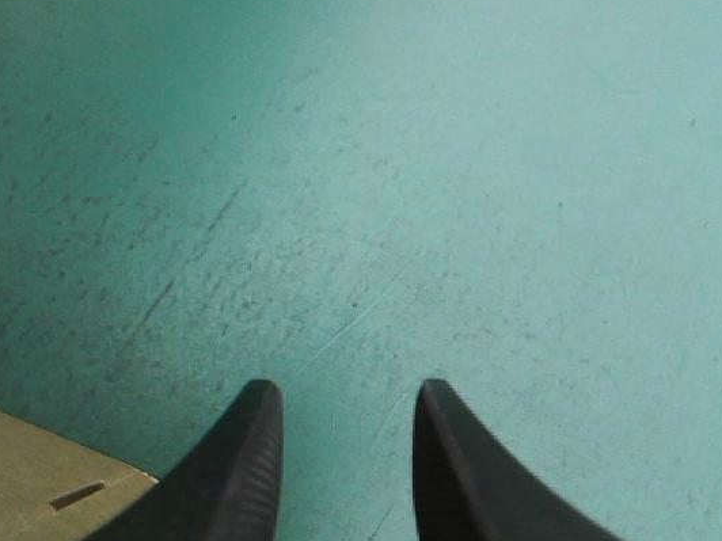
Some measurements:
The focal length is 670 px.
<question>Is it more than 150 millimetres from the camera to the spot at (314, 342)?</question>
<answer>yep</answer>
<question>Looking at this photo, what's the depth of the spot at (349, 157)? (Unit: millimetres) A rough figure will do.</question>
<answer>335 millimetres</answer>
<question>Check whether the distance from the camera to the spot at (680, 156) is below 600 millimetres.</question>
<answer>yep</answer>
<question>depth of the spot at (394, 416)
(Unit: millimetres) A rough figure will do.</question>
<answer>318 millimetres</answer>
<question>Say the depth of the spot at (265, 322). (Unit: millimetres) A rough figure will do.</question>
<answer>318 millimetres</answer>
